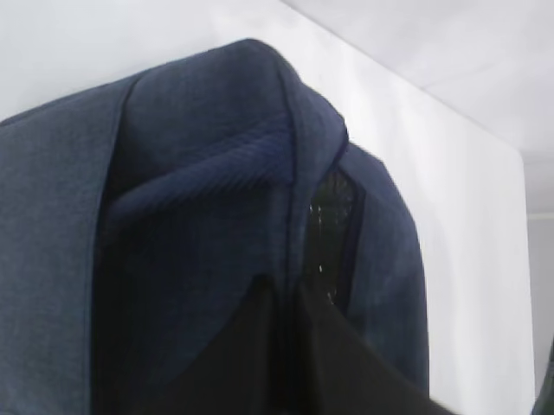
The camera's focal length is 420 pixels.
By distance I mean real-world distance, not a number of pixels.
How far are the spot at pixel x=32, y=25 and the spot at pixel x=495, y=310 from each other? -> Roughly 27.2 inches in a straight line.
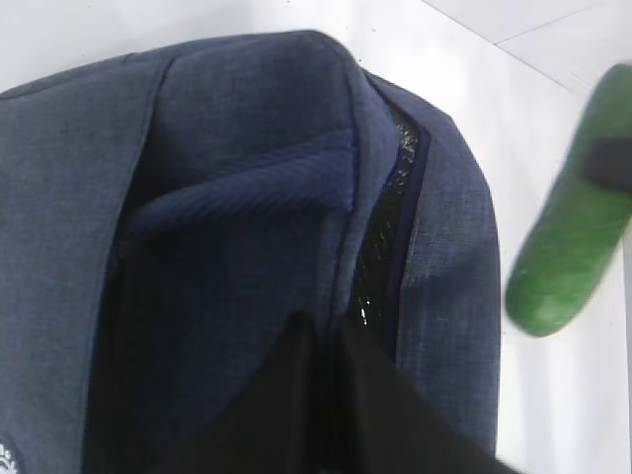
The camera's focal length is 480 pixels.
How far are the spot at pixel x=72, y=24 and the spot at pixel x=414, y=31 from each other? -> Roughly 12.3 inches in a straight line.
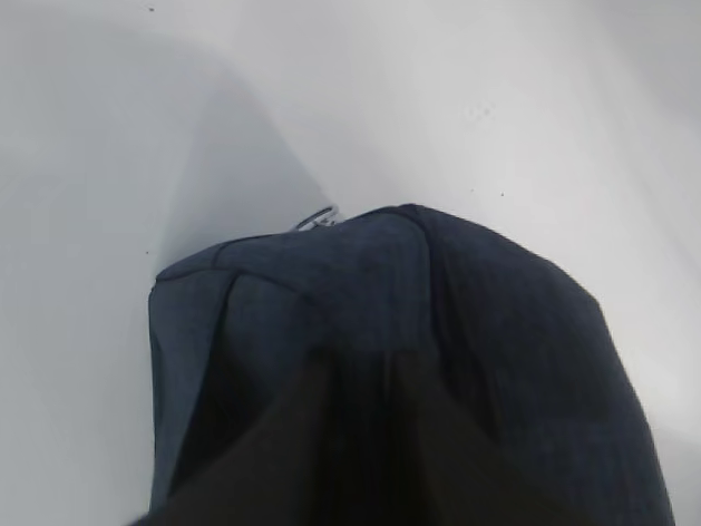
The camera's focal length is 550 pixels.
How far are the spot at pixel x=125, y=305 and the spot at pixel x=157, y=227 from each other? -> Roughly 1.7 inches in a straight line.
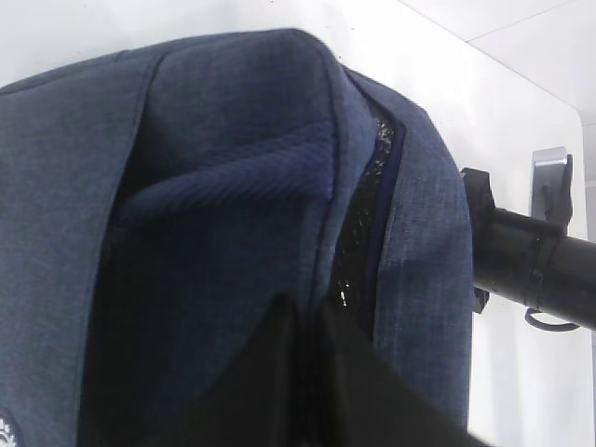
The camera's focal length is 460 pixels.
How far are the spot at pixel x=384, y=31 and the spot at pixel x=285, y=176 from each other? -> Roughly 15.9 inches in a straight line.
